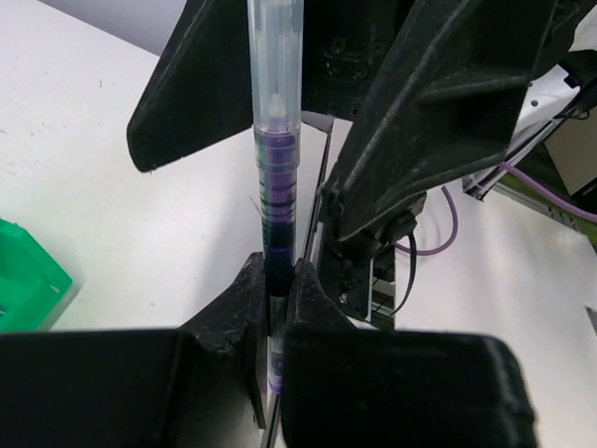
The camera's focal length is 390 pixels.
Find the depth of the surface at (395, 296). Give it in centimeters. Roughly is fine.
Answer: 51 centimeters
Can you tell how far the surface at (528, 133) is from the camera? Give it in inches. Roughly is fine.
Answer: 25 inches
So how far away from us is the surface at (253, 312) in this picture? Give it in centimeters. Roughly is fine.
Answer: 9 centimeters
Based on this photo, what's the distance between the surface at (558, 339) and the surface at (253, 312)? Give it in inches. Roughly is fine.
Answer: 26 inches
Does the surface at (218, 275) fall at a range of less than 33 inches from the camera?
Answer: yes
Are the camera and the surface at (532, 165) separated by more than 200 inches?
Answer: no
